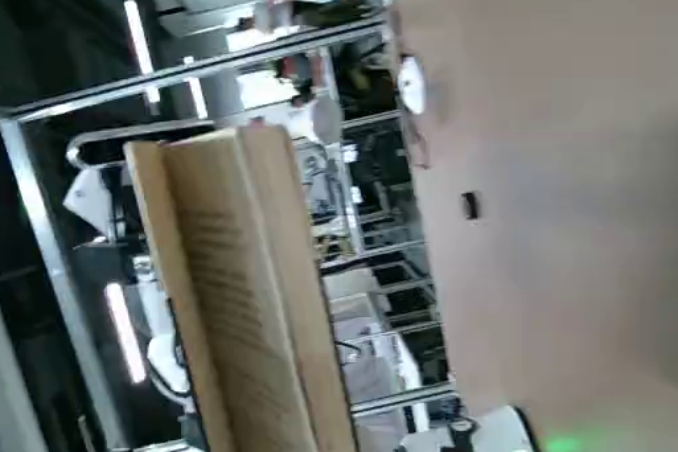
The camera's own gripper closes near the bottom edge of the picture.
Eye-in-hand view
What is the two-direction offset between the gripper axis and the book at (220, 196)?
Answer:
Left by 3.8 cm / up by 7.9 cm
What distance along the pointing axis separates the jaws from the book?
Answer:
9.1 cm
